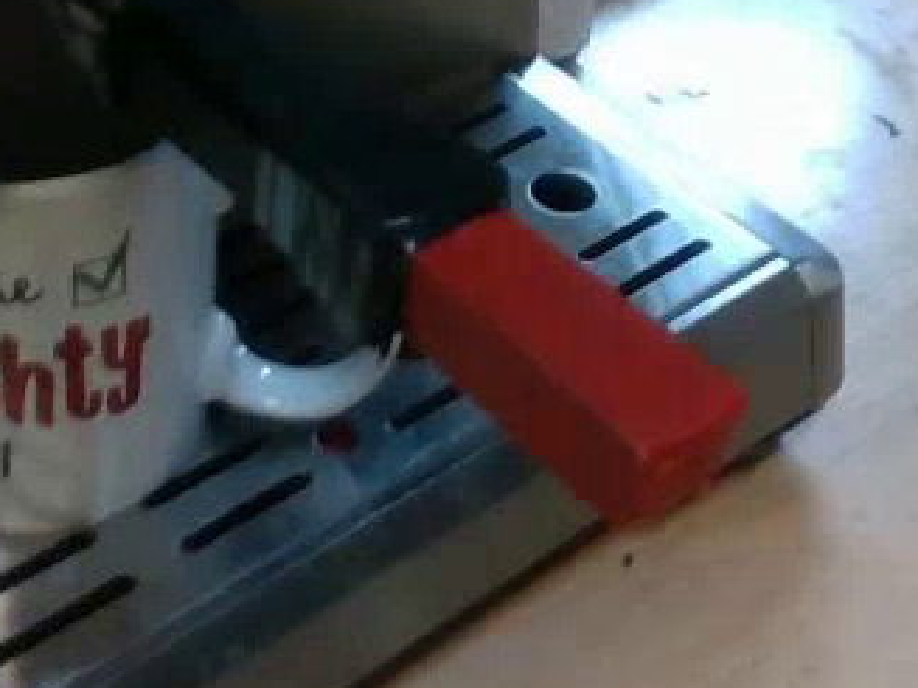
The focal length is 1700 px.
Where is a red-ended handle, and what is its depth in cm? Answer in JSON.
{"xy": [602, 394], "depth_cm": 21.5}
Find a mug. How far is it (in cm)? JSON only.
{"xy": [21, 245], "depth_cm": 32.0}
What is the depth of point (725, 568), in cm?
45.0
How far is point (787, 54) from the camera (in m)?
0.642
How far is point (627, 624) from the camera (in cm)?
43.4
